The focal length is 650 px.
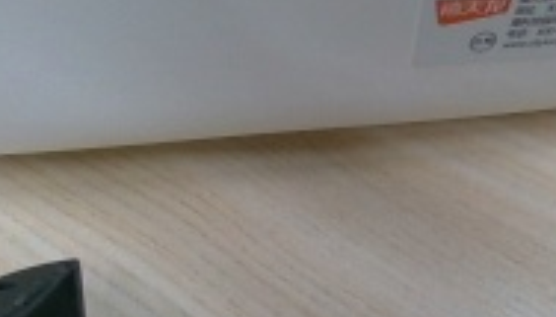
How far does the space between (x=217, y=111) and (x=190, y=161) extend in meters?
0.03

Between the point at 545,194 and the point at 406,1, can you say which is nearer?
the point at 406,1

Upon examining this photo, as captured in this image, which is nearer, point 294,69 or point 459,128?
point 294,69

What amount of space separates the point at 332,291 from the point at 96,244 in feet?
0.18

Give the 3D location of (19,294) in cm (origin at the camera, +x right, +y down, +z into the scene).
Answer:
(-3.2, 1.7, 8.2)

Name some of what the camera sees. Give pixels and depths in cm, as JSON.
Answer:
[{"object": "bin wall", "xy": [146, 16], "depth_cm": 11.3}]

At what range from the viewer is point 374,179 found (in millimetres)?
147

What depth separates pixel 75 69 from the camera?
123 millimetres

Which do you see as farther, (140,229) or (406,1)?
(140,229)

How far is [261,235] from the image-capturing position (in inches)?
5.62

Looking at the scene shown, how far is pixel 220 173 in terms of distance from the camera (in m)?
0.15

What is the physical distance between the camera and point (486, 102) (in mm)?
132

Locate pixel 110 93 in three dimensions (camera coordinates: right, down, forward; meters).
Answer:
(-0.032, -0.012, 0.129)

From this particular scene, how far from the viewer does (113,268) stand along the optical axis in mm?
143

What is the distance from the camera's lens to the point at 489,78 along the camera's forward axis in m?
0.12

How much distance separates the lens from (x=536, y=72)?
125 mm
